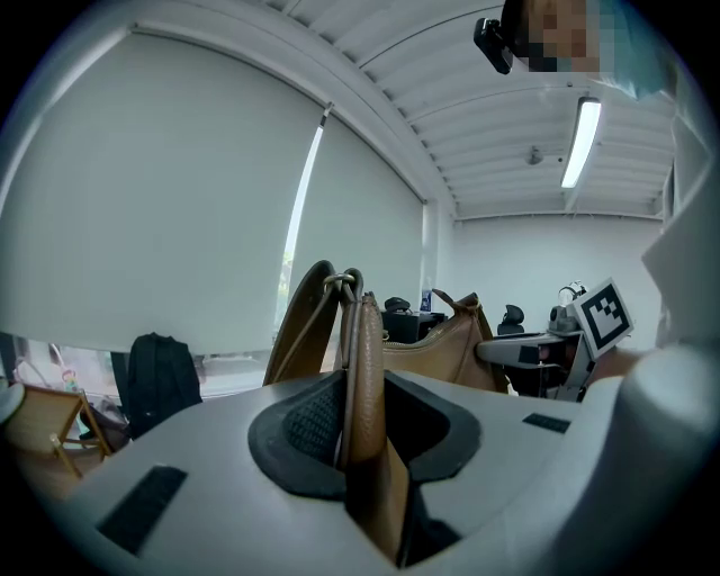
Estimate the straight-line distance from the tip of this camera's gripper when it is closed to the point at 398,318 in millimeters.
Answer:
771

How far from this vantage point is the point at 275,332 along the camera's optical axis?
905 millimetres

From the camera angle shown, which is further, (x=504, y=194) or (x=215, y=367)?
(x=504, y=194)

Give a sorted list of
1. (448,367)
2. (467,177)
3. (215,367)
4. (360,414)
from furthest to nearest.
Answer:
(467,177) > (215,367) > (448,367) > (360,414)

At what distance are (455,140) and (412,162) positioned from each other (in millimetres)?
594

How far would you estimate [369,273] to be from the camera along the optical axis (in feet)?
4.745

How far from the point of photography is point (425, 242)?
91.61 inches

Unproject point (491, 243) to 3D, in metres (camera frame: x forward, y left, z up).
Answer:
(2.614, -2.392, 0.781)

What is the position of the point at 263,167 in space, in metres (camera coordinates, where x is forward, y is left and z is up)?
(0.763, 0.546, 0.673)

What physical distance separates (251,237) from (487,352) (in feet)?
3.269

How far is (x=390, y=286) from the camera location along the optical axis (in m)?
1.705

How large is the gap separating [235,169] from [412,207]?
6.595 ft

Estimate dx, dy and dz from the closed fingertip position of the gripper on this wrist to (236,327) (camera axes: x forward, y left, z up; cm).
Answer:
(63.3, 64.2, -16.2)

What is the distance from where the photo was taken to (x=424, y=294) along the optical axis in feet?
3.398

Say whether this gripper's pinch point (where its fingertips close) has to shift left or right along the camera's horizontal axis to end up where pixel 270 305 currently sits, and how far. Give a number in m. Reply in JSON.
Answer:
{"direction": "left", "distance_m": 0.511}

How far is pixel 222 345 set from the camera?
68.4cm

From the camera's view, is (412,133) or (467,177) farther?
(467,177)

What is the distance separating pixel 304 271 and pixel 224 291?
45.3cm

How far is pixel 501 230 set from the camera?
2500mm

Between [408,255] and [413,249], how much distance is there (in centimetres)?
16.9

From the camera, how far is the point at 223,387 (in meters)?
0.792

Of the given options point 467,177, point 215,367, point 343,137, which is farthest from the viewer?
point 467,177

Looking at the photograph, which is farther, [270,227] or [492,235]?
[492,235]

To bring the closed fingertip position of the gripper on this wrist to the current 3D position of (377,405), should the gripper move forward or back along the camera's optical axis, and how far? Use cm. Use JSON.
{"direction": "back", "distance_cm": 2.8}

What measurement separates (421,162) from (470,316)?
228.5 cm

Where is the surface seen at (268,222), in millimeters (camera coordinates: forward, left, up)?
(832, 507, 351)

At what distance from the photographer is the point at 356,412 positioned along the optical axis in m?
0.080
